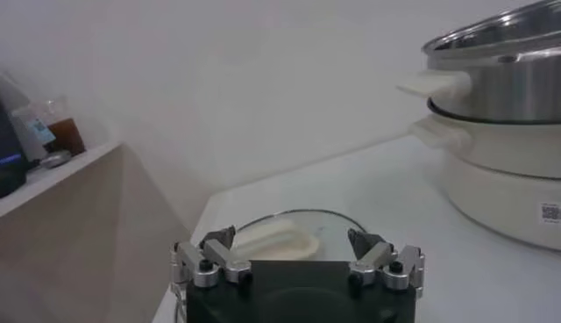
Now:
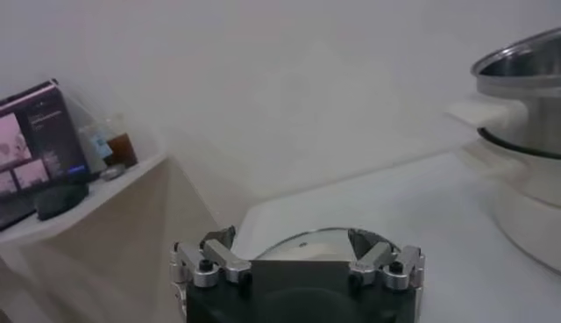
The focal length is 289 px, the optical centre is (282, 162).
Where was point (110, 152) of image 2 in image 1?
[53, 137]
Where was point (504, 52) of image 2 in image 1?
[451, 36]
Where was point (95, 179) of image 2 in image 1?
[35, 167]
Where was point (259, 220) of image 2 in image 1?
[220, 207]
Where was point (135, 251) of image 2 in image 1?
[85, 248]
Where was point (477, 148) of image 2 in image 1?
[426, 121]
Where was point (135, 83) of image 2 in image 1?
[81, 63]
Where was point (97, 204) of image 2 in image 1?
[37, 191]
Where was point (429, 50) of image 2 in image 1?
[384, 37]
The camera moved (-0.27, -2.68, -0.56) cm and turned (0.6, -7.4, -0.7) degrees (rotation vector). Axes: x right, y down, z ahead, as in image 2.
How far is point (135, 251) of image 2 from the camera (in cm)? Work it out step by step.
Match in image 1: (85, 248)
Lens distortion: small
With the camera's turn undone = (85, 248) rotated by (-0.6, 7.4, 0.7) degrees = (134, 243)
Parallax in y = 243 − 251 = -8 px, too small to triangulate
Estimated depth ≈ 90.3 cm
